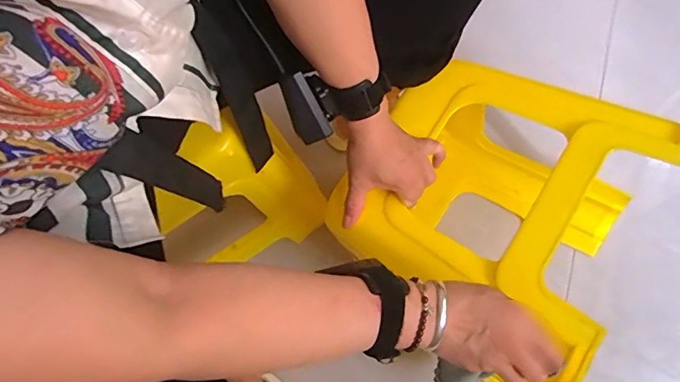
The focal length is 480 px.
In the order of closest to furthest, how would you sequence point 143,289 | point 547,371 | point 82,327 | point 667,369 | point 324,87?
point 82,327, point 143,289, point 547,371, point 324,87, point 667,369

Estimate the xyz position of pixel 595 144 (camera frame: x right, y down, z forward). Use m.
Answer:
(0.256, -0.047, 0.451)

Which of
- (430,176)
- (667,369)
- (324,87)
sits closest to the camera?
(324,87)

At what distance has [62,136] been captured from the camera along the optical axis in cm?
22.6

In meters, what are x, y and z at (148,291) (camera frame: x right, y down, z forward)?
(-0.105, 0.056, 0.284)

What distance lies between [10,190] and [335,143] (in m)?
0.606

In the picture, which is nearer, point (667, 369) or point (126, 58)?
point (126, 58)

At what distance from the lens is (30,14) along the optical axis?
207 millimetres

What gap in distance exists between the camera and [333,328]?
1.110 feet

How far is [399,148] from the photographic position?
0.484m

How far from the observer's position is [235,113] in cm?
47.3

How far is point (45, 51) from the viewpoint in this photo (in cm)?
21.3

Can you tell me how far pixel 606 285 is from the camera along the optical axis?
694 mm

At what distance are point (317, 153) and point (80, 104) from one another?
1.939ft

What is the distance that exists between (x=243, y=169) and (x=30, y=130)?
0.343 m

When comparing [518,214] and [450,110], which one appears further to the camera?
[518,214]

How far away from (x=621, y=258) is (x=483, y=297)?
0.461 m

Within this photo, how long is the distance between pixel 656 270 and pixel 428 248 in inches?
18.15

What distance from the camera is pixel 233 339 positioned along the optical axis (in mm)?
298

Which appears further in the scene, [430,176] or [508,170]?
[508,170]

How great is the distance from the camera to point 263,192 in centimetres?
60.7

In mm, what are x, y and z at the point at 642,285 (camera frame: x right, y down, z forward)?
(470, 147, 684)

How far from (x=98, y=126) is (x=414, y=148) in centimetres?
32.1
